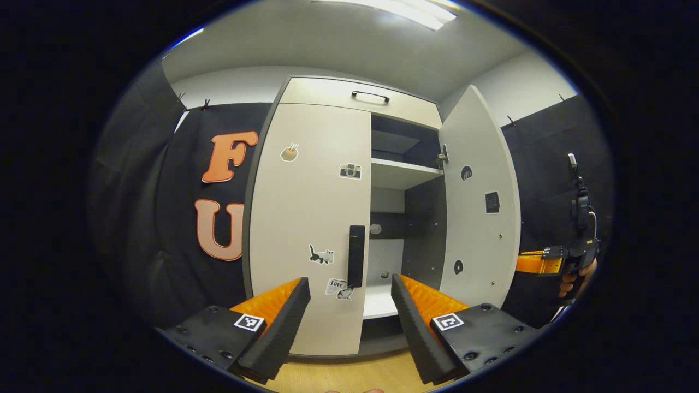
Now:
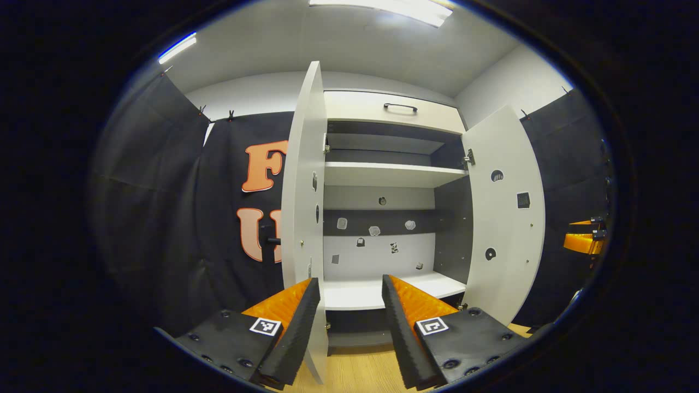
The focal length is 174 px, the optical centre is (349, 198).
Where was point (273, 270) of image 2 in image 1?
[229, 268]
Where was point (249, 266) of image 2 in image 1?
[205, 262]
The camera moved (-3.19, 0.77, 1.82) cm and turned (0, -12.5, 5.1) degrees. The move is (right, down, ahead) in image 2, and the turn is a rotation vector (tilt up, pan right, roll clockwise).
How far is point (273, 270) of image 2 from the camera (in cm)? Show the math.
Match in image 1: (229, 268)
Lens distortion: too large to triangulate
Depth by eye ≈ 69.1 cm
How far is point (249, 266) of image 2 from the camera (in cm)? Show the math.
Match in image 1: (205, 262)
Lens distortion: too large to triangulate
Depth by eye ≈ 67.7 cm
